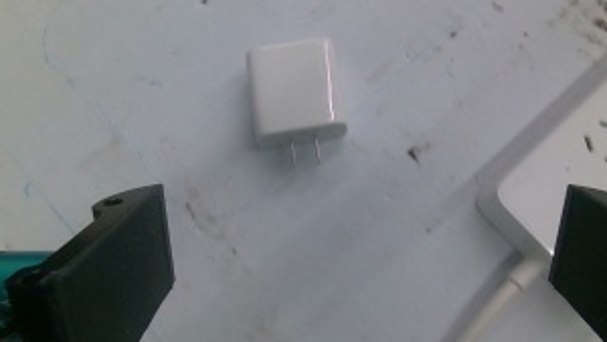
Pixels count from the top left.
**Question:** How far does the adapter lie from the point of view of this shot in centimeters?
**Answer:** Looks like 22.2 cm.

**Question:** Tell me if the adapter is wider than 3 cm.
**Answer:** Yes

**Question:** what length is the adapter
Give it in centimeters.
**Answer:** Roughly 6.3 cm at its longest.

